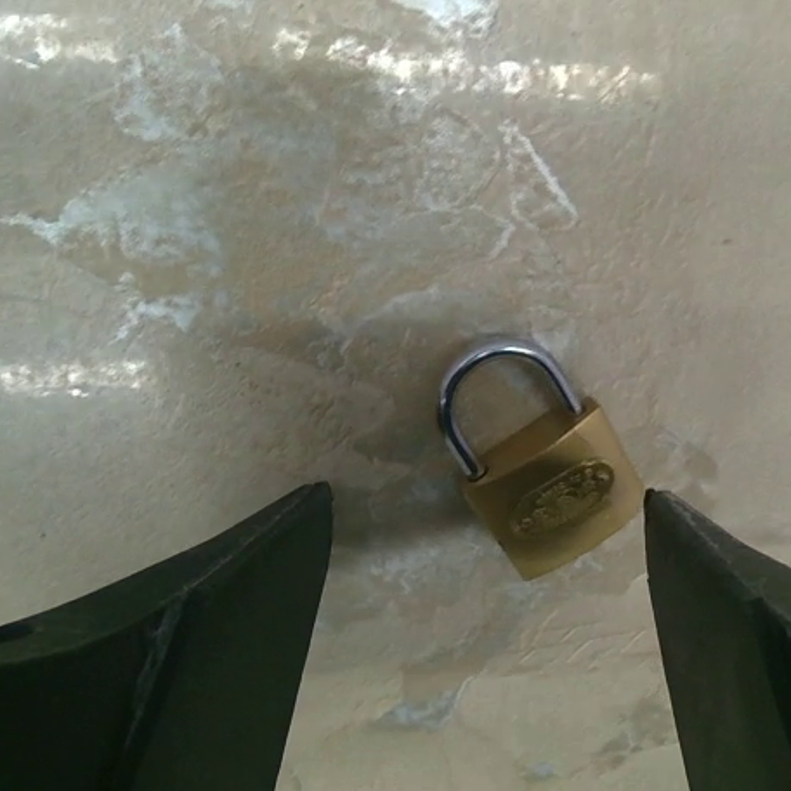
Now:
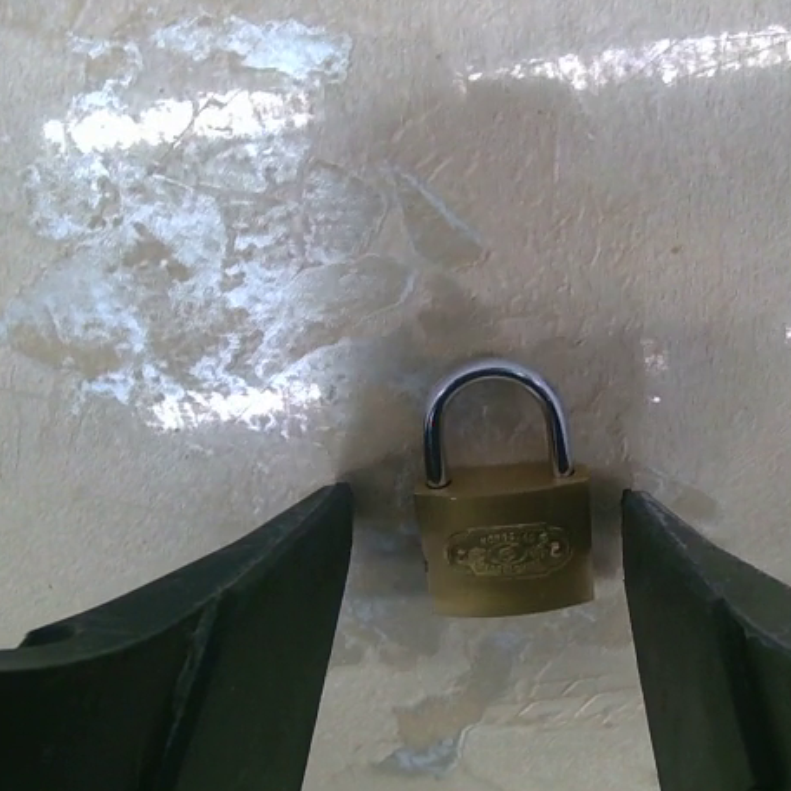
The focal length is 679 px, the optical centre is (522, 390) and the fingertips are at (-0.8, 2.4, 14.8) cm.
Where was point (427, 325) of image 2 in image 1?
[513, 281]
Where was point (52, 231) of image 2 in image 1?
[142, 131]
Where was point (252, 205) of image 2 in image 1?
[370, 140]
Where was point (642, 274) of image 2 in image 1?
[697, 259]
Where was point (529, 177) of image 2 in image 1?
[626, 159]
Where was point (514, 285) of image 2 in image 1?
[594, 254]
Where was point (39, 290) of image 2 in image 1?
[109, 194]
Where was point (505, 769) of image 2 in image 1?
[496, 718]
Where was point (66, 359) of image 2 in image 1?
[125, 276]
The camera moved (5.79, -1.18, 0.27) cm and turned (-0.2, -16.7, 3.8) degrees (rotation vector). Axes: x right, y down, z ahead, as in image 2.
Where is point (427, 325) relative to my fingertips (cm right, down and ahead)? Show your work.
Same point in image 1: (513, 281)
Lens distortion: small
Corrected for the turn = (513, 281) rotated by (0.2, 16.7, -3.8) degrees = (708, 268)
Shift in x = 708 - 427 = 281 px
Pixels from centre = 708 - 522 = 186 px
Depth = (focal length * move right - pixels from centre * move ahead) / shift = (679 * 5.79 - 186 * 0.27) / 281 = (3931.41 - 50.22) / 281 = 3881.19 / 281 = 13.8 cm
Right of the camera = (x - centre x) * depth / focal length = (427 - 522) * 13.8 / 679 = -1.9 cm
Down from the camera = (y - centre y) * depth / focal length = (325 - 390) * 13.8 / 679 = -1.3 cm
Offset = (right, down, depth) - fingertips = (-1.9, -1.3, 13.8) - (-0.8, 2.4, 14.8) = (-1.1, -3.7, -1.0) cm
Between the fingers? no
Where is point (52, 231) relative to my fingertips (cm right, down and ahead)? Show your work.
Same point in image 1: (142, 131)
Lens distortion: small
Corrected for the turn = (142, 131) rotated by (0.2, 16.7, -3.8) degrees = (357, 174)
Shift in x = 357 - 52 = 305 px
Pixels from centre = 357 - 522 = -165 px
Depth = (focal length * move right - pixels from centre * move ahead) / shift = (679 * 5.79 - (-165) * 0.27) / 305 = (3931.41 - (-44.55)) / 305 = 3975.96 / 305 = 13.0 cm
Right of the camera = (x - centre x) * depth / focal length = (52 - 522) * 13.0 / 679 = -9.0 cm
Down from the camera = (y - centre y) * depth / focal length = (231 - 390) * 13.0 / 679 = -3.0 cm
Offset = (right, down, depth) - fingertips = (-9.0, -3.0, 13.0) - (-0.8, 2.4, 14.8) = (-8.2, -5.4, -1.8) cm
Between the fingers? no
